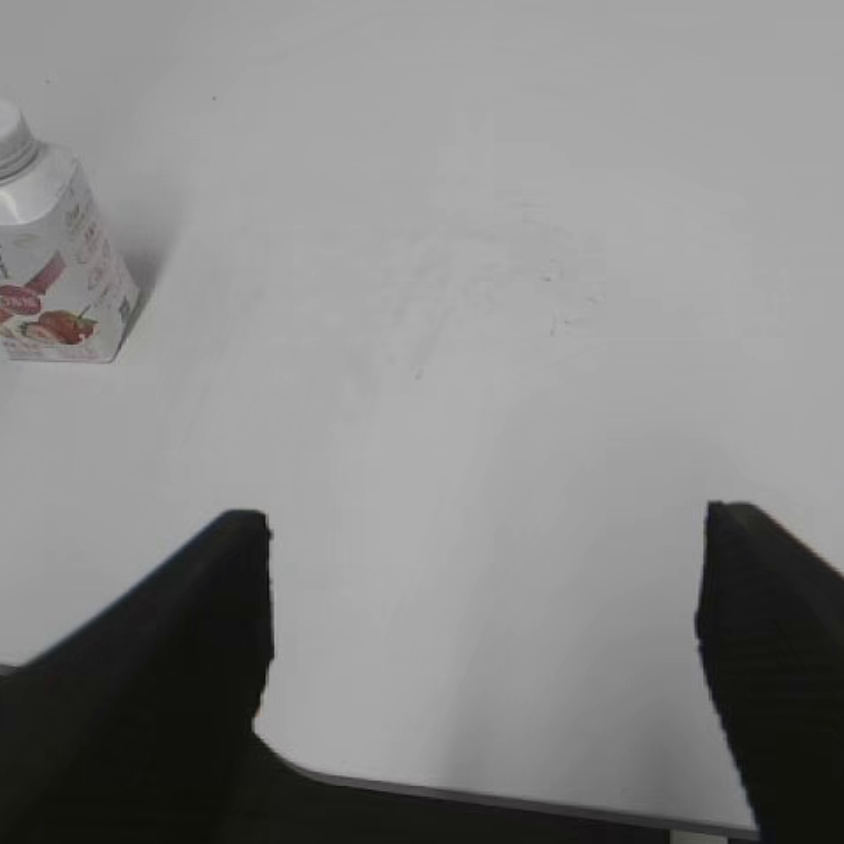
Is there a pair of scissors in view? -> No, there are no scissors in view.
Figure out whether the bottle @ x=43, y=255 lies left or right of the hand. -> Left.
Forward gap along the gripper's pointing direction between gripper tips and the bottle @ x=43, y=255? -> ~28.2 cm.
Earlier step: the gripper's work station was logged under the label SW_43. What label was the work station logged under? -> SW_43
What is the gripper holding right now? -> The gripper is not holding anything.
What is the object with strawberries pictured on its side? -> It is a white bottle with a screw cap.
